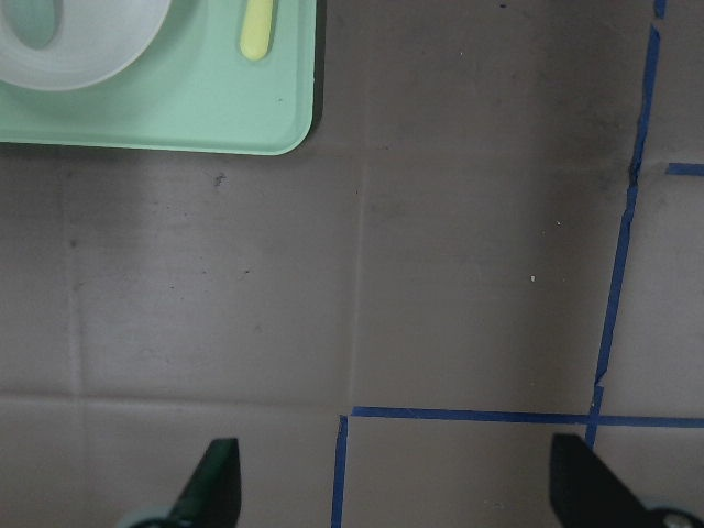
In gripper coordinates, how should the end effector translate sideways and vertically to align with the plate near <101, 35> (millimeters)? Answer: left 213mm, then up 210mm
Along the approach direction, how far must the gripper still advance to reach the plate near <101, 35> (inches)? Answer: 10.5in
